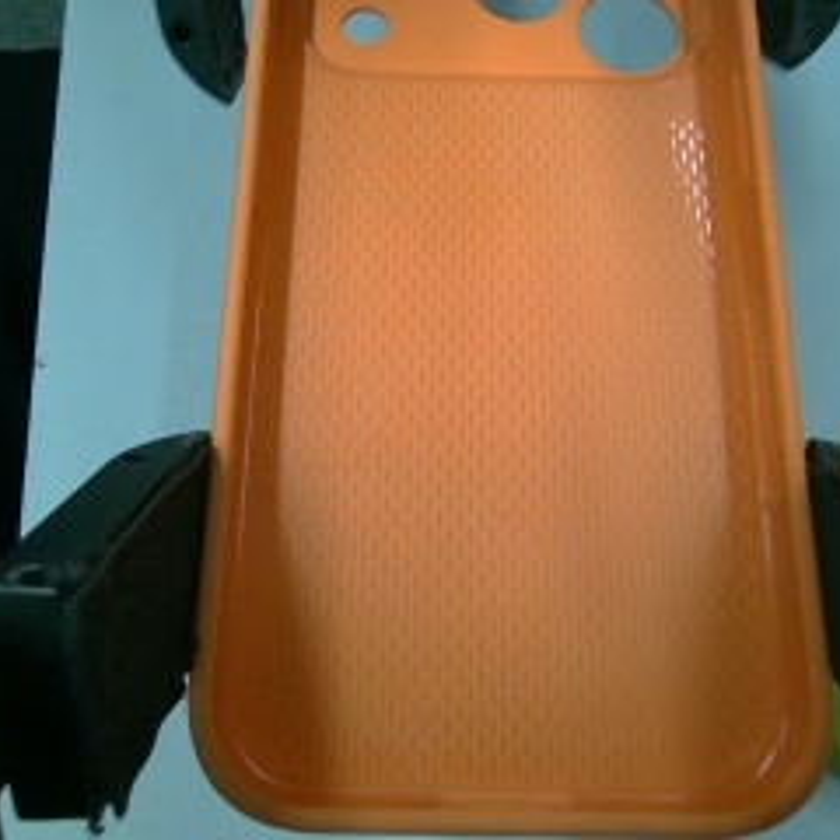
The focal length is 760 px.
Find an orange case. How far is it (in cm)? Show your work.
Position in the image: (512, 631)
Endpoints: (218, 416), (796, 416)
Size in the image = 796 − 218 = 578 px
True size ≈ 6.7 cm
Depth = focal length × true size ÷ size in the image = 760 × 6.7 ÷ 578 = 8.8 cm
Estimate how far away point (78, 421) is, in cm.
19.3
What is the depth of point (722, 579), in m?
0.089
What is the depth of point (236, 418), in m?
0.088
